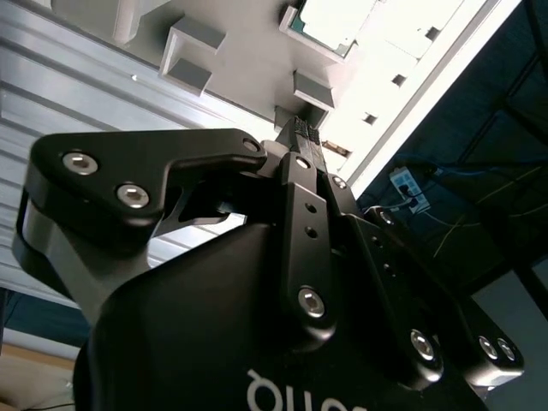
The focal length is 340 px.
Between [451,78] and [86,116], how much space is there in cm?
32.3

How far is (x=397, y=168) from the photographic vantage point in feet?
4.212

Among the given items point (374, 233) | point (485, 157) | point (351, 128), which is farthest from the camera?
point (485, 157)

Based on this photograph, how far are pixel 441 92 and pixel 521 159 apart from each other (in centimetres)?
122.4

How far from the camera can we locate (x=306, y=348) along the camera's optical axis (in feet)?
0.218

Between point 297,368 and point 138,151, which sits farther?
point 138,151

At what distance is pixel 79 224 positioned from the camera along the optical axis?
0.072 metres

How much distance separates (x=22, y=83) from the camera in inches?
11.64

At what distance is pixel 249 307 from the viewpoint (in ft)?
0.231

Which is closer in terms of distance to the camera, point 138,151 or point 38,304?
point 138,151

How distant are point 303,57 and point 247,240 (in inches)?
8.73

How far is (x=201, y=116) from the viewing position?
0.310 m

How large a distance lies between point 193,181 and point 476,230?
1.605 metres

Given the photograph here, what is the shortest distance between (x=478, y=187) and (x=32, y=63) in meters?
1.420

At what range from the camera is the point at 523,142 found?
1191mm

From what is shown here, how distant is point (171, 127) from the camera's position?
0.317m

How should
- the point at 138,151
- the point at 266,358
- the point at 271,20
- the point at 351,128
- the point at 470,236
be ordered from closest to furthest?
1. the point at 266,358
2. the point at 138,151
3. the point at 271,20
4. the point at 351,128
5. the point at 470,236

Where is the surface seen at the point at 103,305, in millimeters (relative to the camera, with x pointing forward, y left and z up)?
(60, 30, -18)

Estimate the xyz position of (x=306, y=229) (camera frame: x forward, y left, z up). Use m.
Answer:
(0.091, -0.009, -0.007)

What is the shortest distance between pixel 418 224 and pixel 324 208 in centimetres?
145.9

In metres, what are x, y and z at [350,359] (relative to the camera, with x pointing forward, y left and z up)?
(0.072, -0.017, -0.033)

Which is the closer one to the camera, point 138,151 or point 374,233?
point 138,151

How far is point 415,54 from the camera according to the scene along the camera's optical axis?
0.268 meters
